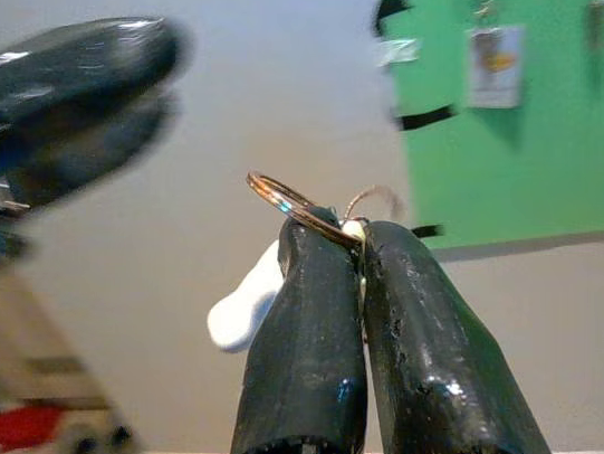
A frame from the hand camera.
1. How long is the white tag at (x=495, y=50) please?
approx. 7.9 cm
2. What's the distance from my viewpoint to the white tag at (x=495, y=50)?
approx. 44.8 cm
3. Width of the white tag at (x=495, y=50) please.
approx. 5.1 cm
